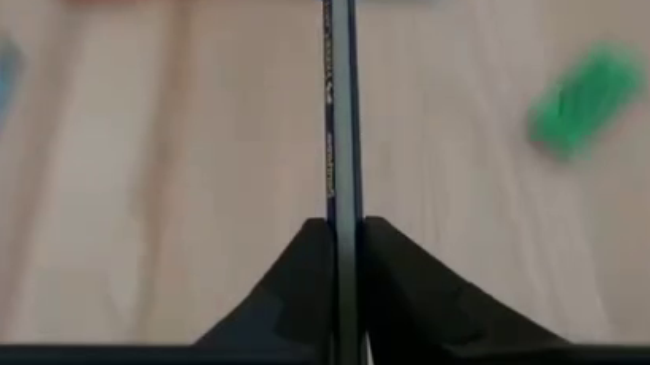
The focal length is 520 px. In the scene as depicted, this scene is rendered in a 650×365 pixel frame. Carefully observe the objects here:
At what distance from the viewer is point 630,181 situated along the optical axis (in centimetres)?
17.6

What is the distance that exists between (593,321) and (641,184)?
50 mm

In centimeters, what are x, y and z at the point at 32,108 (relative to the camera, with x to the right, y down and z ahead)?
(-11.9, -3.0, 19.9)

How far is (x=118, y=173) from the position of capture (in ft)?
0.61

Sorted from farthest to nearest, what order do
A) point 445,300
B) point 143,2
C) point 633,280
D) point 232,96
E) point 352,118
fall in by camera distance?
1. point 143,2
2. point 232,96
3. point 633,280
4. point 352,118
5. point 445,300

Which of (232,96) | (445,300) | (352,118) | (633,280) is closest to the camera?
(445,300)

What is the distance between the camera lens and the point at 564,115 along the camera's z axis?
0.588ft

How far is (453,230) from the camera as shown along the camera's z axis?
172 mm

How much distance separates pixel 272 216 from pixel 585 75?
0.12 metres

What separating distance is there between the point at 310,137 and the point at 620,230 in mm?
105

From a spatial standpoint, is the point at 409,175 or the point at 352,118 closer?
the point at 352,118

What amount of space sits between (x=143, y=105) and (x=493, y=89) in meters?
0.13

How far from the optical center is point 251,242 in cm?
17.3

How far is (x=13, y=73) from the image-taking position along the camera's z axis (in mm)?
206

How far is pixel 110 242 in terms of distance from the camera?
0.575 feet

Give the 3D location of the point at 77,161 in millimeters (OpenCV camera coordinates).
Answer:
(-94, -8, 189)

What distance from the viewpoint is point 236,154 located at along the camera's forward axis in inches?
7.34

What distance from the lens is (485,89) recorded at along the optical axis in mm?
192

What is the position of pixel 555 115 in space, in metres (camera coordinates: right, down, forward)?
(0.078, -0.023, 0.180)

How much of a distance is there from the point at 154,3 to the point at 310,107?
0.293 feet

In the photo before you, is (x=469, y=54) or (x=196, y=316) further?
(x=469, y=54)

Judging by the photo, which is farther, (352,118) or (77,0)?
(77,0)

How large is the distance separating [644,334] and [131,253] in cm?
16.1
